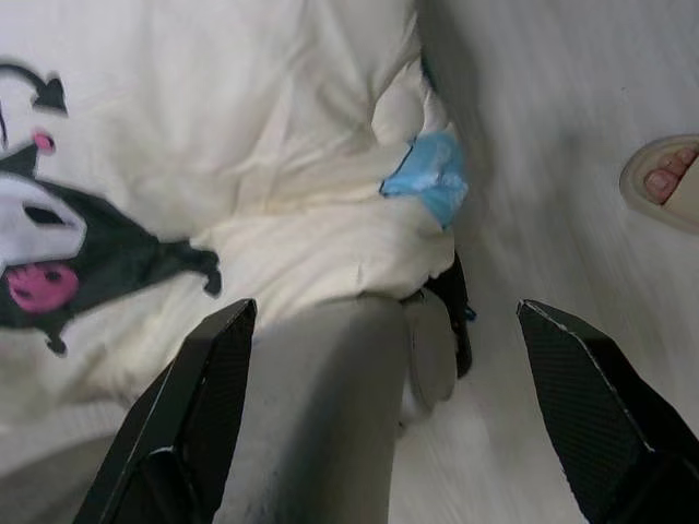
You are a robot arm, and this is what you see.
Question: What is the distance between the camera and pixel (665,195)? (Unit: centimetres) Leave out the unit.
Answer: 50.0

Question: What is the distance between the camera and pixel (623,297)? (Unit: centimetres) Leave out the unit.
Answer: 51.8

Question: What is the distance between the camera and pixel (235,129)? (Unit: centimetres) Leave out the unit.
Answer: 22.1

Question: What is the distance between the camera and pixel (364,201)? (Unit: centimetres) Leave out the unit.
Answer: 24.9

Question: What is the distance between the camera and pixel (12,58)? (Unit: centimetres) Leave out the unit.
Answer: 21.9

